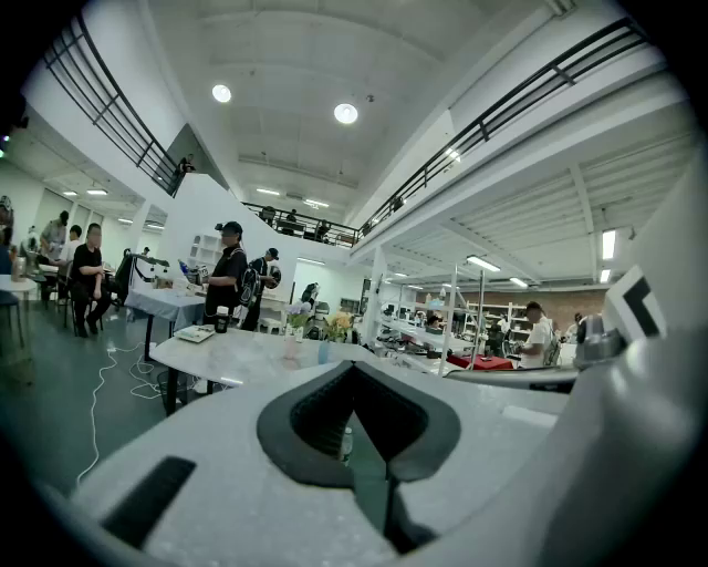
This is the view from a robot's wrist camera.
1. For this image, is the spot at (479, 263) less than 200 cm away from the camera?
No.
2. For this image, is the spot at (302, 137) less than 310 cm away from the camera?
No.
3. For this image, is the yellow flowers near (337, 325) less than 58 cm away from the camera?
No.
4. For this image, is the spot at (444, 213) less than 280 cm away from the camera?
Yes.
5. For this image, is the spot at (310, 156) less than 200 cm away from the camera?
No.
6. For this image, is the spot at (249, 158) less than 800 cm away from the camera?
Yes.
